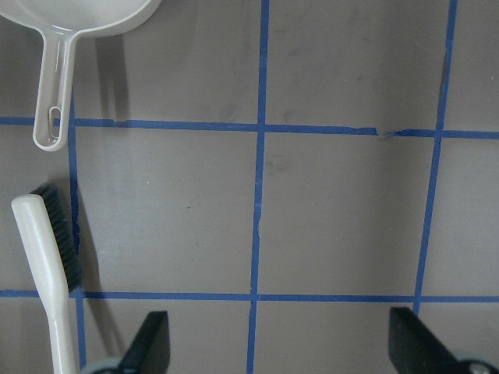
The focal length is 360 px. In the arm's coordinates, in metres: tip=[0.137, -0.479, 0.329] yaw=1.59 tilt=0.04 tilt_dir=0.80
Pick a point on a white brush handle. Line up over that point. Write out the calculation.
White brush handle: at (28, 206)
Going straight down, the gripper lands at: (254, 200)
Offset right in the picture ≈ -0.267 m
Offset up in the picture ≈ 0.007 m
Picture right, in the arm's axes = (cos(yaw), sin(yaw)) = (cos(1.59), sin(1.59)) = (-0.019, 1.000)
Picture up, in the arm's axes = (-sin(yaw), cos(yaw)) = (-1.000, -0.019)
Move = offset right × picture right + offset up × picture up = -0.267 × (-0.019, 1.000) + 0.007 × (-1.000, -0.019) = (-0.002, -0.267) m
Target = tip + move = (0.137, -0.479) + (-0.002, -0.267) = (0.135, -0.746) m
Length of the move = √((-0.002)² + (-0.267)²) = 0.267 m
Lined up before the move (within 0.02 m)? 0.267 ≥ 0.02, so no
